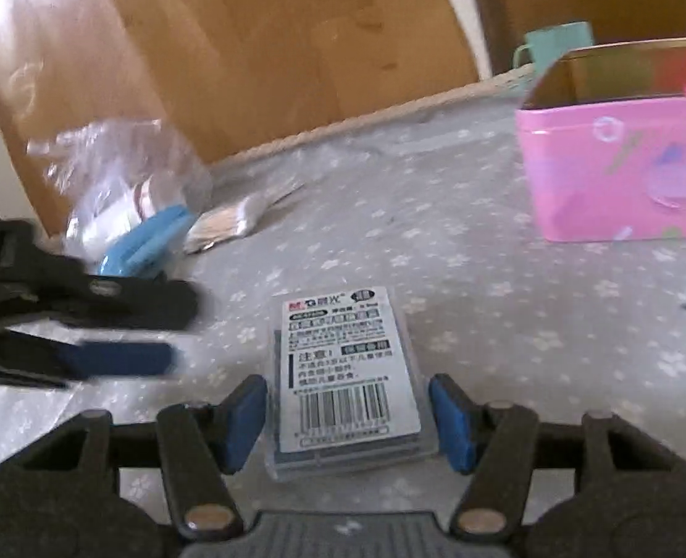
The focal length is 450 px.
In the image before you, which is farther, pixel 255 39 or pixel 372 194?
pixel 255 39

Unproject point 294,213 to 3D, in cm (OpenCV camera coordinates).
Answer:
(-4.3, -5.9, 41.3)

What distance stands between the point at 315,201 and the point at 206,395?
0.849 ft

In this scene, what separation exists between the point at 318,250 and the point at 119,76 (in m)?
0.44

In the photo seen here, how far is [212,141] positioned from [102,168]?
15.5 cm

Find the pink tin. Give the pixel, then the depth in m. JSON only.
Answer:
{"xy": [683, 183], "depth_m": 0.162}

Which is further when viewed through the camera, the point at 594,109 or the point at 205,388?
the point at 205,388

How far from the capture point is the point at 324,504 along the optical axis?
121 mm

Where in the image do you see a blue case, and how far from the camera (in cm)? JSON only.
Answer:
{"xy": [143, 251], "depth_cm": 38.1}

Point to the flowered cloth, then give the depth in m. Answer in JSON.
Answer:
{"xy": [572, 325], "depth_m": 0.162}

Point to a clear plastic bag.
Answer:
(121, 177)

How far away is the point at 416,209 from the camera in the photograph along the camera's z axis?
1.034 feet

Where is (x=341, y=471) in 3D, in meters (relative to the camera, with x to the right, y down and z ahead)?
(-0.001, 0.054, 0.122)

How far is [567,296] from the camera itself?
17.7 cm

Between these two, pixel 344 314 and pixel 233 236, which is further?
pixel 233 236

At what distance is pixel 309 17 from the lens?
18.95 inches

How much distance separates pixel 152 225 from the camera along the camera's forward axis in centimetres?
41.2

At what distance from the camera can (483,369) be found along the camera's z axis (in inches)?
6.37

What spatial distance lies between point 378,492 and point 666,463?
7.9 centimetres

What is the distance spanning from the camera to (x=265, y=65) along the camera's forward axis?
1.695 ft

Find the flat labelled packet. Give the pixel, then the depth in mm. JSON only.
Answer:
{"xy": [350, 374], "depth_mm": 133}

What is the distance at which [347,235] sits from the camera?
1.045ft
